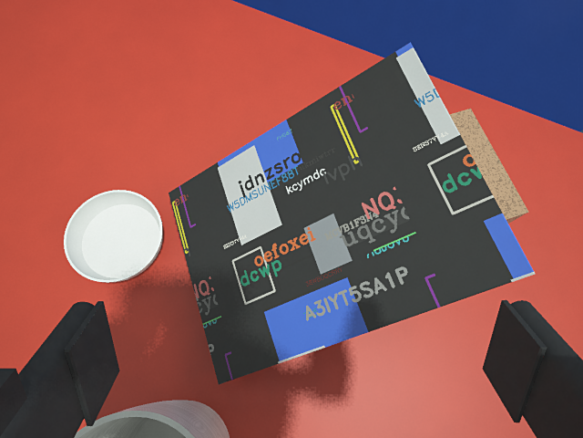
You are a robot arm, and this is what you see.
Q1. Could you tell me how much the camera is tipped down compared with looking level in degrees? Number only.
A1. 71

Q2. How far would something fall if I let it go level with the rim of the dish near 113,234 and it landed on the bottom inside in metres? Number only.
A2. 0.012

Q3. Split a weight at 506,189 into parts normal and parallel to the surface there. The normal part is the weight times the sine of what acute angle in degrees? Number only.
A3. 90

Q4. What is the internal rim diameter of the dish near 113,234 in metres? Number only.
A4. 0.054

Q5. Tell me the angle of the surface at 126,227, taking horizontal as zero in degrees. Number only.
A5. 0

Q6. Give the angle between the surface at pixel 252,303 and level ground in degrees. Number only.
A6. 31

